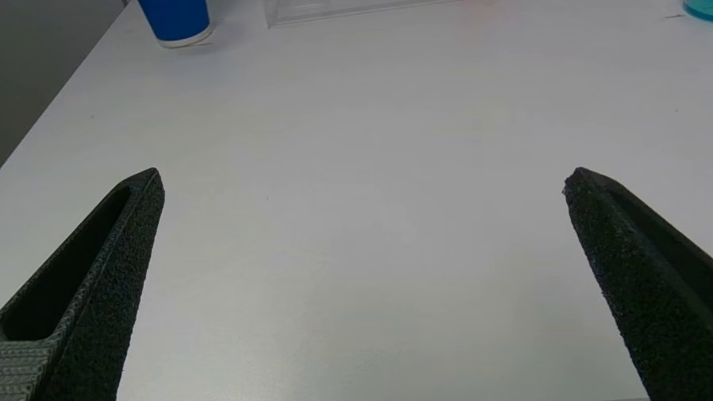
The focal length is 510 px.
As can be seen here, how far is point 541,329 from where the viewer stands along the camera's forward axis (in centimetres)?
23.8

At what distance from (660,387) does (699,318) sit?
1.6 cm

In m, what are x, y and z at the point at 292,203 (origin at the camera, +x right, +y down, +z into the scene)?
(-0.040, 0.002, 0.319)

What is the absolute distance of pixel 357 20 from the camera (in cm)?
51.7

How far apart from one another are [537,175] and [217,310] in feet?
0.660

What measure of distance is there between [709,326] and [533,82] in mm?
344

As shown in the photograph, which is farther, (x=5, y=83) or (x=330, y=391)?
(x=5, y=83)

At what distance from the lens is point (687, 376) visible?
0.265 feet

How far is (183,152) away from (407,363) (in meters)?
0.233

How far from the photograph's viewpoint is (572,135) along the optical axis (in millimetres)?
340

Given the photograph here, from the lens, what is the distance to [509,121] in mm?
360

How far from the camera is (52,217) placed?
13.16 inches

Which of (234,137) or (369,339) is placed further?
(234,137)

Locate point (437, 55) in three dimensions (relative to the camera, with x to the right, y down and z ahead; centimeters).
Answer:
(6.8, -12.4, 44.2)

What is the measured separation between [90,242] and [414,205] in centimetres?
23.1

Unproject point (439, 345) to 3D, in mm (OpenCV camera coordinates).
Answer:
(38, 66, 237)

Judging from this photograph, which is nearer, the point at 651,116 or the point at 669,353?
the point at 669,353

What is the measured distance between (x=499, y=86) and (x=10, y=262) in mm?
359

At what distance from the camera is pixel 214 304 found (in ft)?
0.874

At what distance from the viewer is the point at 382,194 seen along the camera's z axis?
317 millimetres

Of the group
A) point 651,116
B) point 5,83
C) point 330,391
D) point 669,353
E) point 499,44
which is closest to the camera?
point 669,353

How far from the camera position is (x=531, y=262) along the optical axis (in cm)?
26.7

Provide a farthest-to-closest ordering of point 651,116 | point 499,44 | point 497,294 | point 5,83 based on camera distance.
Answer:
point 5,83, point 499,44, point 651,116, point 497,294
